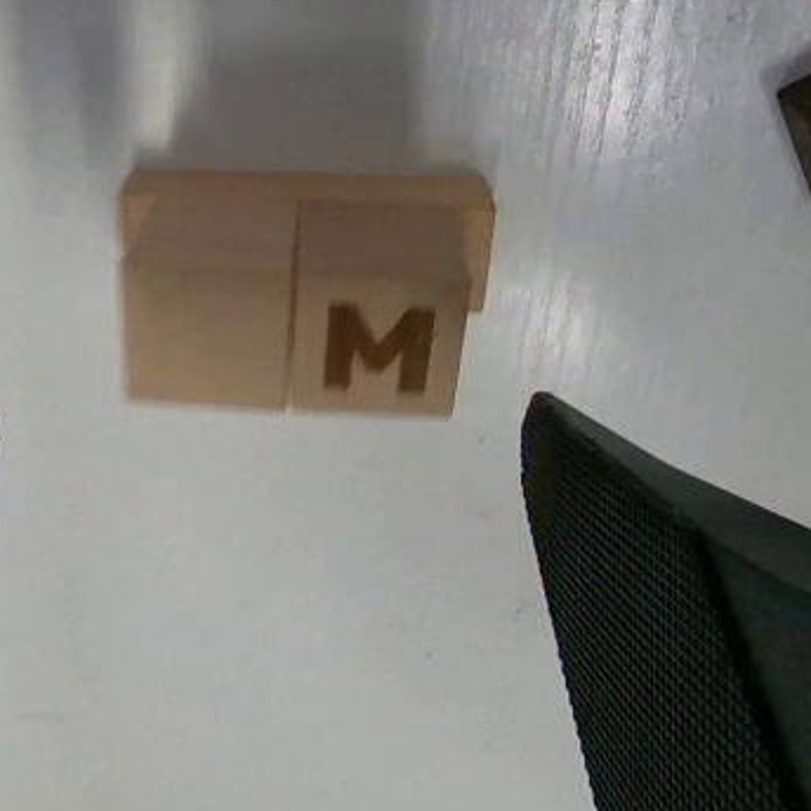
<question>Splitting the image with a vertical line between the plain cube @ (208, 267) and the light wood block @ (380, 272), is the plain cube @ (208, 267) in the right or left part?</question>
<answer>left</answer>
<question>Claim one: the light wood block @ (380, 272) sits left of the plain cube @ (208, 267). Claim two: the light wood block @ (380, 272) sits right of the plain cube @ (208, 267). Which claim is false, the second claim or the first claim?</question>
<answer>the first claim</answer>
